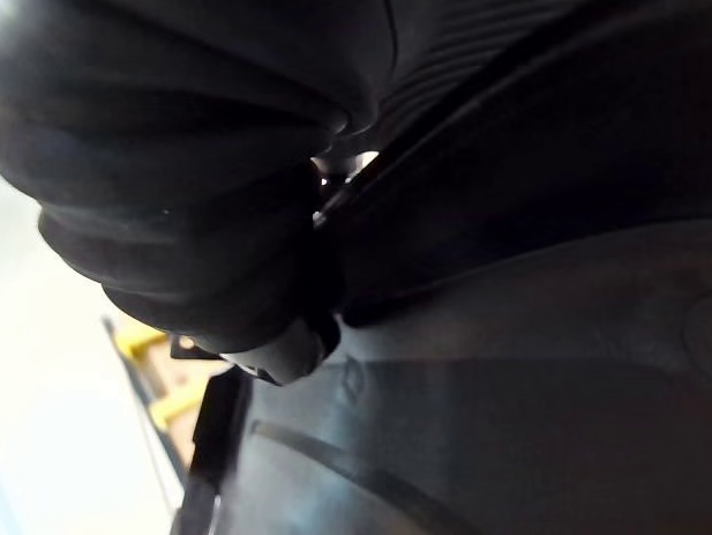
farther of the spot at pixel (14, 71) and the spot at pixel (411, 439) = spot at pixel (411, 439)
farther from lens, the spot at pixel (162, 244) or the spot at pixel (425, 324) = spot at pixel (425, 324)
depth to the spot at pixel (527, 158) (cm) = 6.4
the spot at pixel (462, 426) depth from viewpoint (cm) = 7.0
the spot at pixel (654, 269) depth (from camera) (cm) = 5.3
